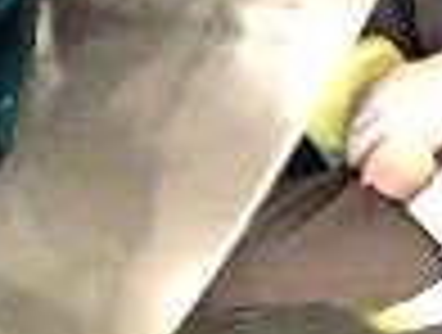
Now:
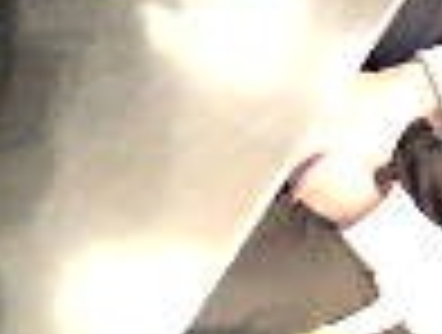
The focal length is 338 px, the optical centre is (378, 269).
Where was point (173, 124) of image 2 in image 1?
[233, 64]
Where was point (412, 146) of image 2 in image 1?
out of view
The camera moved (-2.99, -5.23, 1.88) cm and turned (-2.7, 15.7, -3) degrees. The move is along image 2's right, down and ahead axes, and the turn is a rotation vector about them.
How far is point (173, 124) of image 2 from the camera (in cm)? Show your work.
Match in image 1: (233, 64)
Lens distortion: too large to triangulate
Estimated depth ≈ 7.1 cm
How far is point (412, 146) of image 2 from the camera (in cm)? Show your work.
Match in image 1: out of view, so can't triangulate
Estimated depth ≈ 40.7 cm
